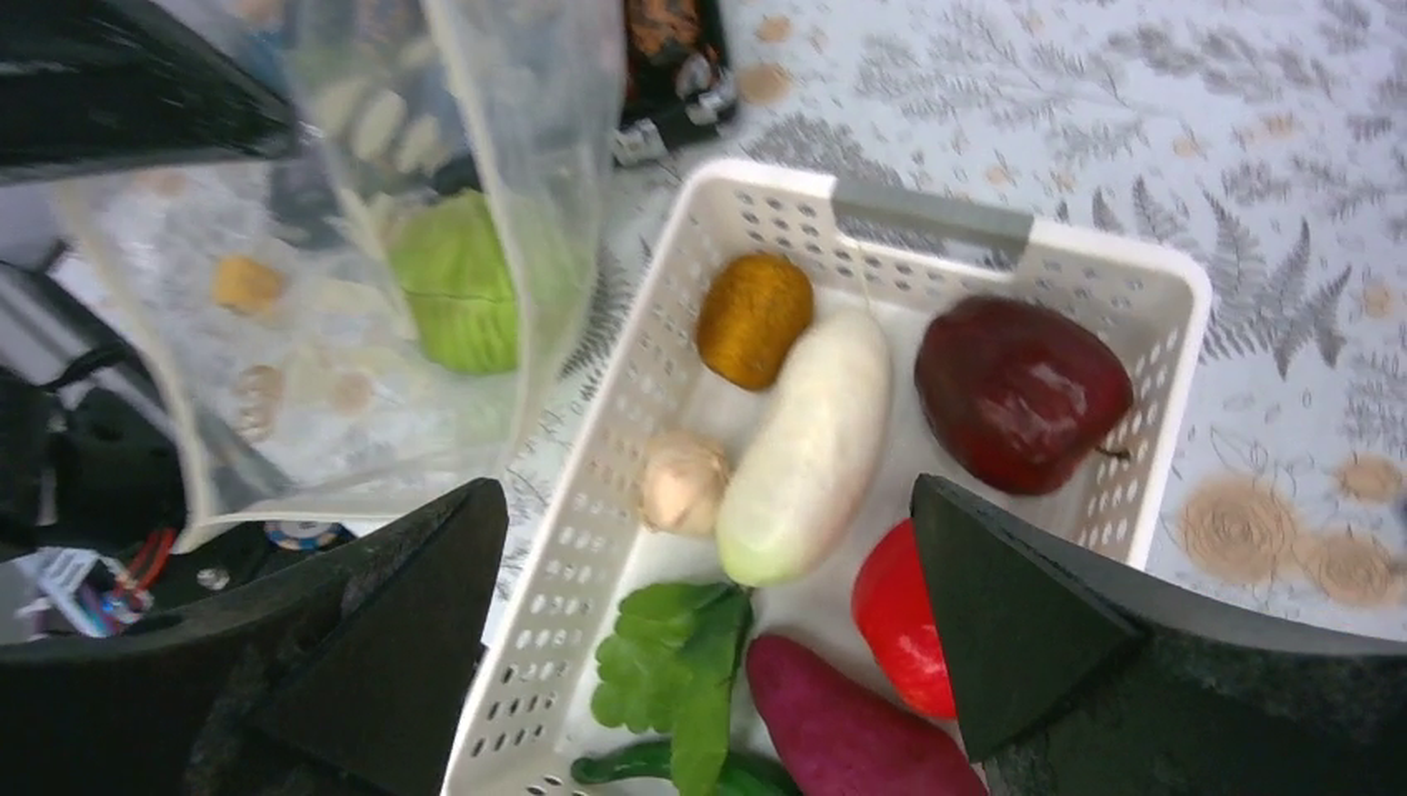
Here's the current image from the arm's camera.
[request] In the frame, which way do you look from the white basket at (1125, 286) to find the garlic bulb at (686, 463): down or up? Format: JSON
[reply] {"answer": "down"}
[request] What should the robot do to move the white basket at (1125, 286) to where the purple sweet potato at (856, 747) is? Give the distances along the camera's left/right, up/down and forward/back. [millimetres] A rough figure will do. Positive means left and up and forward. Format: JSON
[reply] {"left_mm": 102, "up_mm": -177, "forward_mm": 2}
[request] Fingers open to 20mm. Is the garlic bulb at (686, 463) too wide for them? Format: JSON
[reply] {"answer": true}
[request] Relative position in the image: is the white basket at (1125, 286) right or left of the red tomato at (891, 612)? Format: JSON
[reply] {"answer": "right"}
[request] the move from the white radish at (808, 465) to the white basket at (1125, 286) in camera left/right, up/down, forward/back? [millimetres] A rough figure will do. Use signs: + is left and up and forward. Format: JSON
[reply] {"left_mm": -119, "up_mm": 70, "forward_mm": -20}
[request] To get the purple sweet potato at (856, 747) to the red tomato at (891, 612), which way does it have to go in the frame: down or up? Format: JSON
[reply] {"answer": "up"}
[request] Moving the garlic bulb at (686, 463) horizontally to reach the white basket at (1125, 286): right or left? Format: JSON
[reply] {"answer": "right"}
